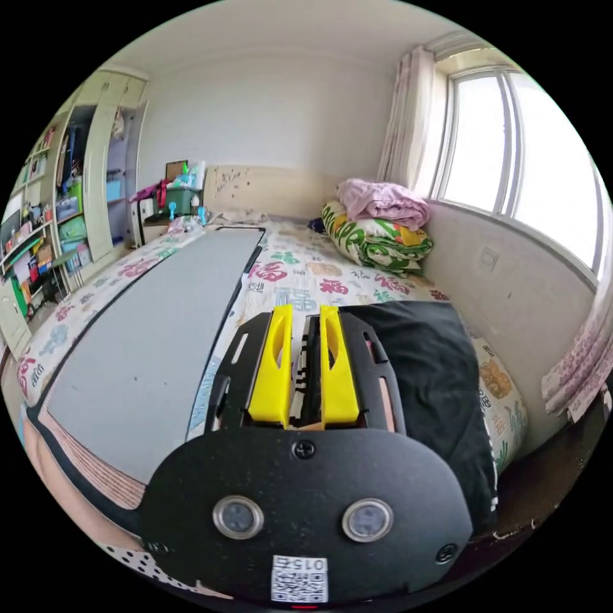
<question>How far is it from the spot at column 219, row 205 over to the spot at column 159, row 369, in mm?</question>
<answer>about 2782 mm</answer>
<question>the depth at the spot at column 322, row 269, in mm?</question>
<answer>about 1215 mm</answer>
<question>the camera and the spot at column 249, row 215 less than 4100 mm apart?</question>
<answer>yes</answer>
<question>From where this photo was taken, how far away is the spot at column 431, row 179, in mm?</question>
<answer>about 1398 mm</answer>
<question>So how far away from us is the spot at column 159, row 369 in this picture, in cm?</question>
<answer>about 42.0 cm</answer>
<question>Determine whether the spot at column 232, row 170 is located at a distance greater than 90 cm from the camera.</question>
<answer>yes</answer>
